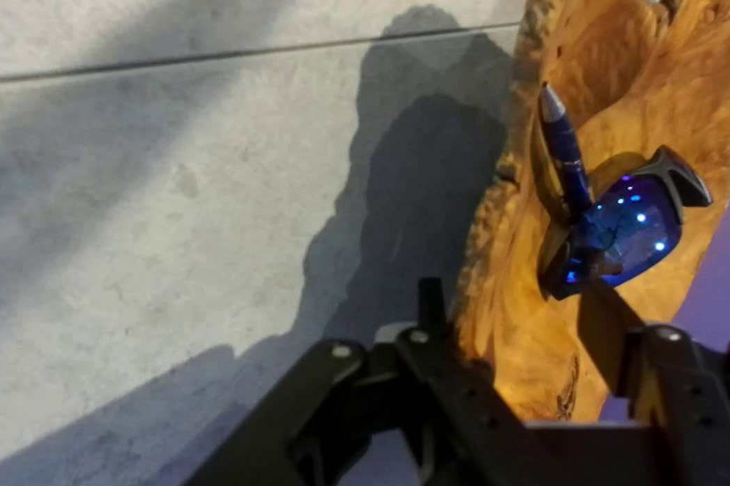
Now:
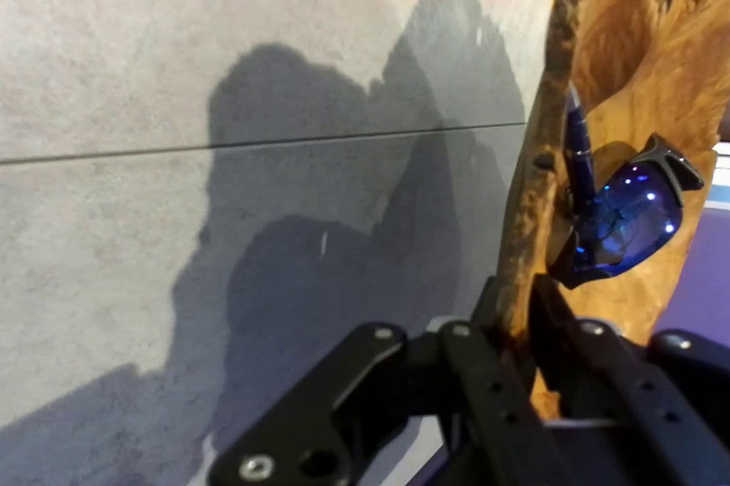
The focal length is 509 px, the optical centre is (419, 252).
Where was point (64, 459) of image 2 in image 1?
[30, 473]
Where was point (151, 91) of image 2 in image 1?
out of view
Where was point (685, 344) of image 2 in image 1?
on the gripper
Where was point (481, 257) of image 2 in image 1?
hidden
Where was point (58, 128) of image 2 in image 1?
out of view
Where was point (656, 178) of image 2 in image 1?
moved
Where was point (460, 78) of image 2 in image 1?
out of view
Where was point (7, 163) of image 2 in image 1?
out of view
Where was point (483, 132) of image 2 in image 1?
hidden
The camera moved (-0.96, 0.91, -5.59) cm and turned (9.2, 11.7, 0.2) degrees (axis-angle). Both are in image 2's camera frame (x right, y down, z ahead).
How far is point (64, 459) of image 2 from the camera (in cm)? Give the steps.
In image 1: (30, 473)
Lens distortion: small
Without the rotation = (30, 473) rotated by (-9.2, -11.7, -0.2) degrees = (-226, 648)
Disparity in x = -226 - 64 = -290 px
Pixels from centre = -226 - 419 = -645 px
Depth = (focal length × move right - pixels from centre × move ahead) / disparity = (509 × (-0.96) - (-645) × (-5.59)) / (-290) = (-488.64 - 3605.55) / (-290) = -4094.19 / (-290) = 14.1 cm
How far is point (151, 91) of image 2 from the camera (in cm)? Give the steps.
In image 1: out of view, so can't triangulate
Estimated depth ≈ 14.3 cm
